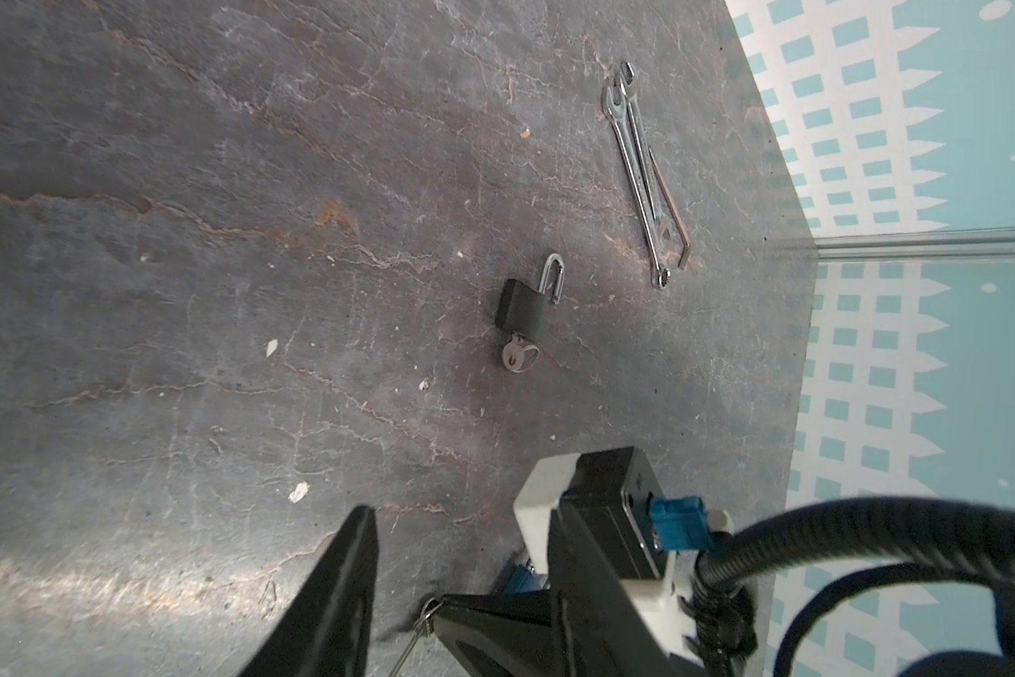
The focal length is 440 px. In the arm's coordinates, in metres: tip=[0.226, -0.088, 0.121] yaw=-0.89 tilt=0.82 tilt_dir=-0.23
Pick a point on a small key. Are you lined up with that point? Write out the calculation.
Small key: at (422, 630)
Going straight down, the gripper lands at: (272, 415)
Offset right in the picture: about 0.074 m
Offset up in the picture: about -0.118 m
Picture right, in the arm's axes = (cos(yaw), sin(yaw)) = (cos(-0.89), sin(-0.89)) = (0.629, -0.777)
Picture up, in the arm's axes = (-sin(yaw), cos(yaw)) = (0.777, 0.629)
Move = offset right * picture right + offset up * picture up = 0.074 * (0.629, -0.777) + (-0.118) * (0.777, 0.629) = (-0.045, -0.132) m
Target = tip + move = (0.226, -0.088) + (-0.045, -0.132) = (0.181, -0.220) m
Distance to move = sqrt((-0.045)^2 + (-0.132)^2) = 0.139 m
Lined up (within 0.02 m)? 0.139 >= 0.02, so no
